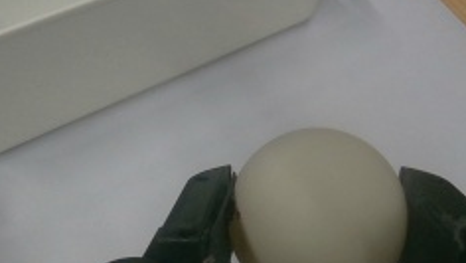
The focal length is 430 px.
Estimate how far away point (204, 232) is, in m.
0.078
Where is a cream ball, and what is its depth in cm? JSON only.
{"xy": [316, 230], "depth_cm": 8.7}
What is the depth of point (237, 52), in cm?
31.8
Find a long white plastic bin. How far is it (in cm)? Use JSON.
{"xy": [14, 34], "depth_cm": 19.3}
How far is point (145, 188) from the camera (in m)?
0.268
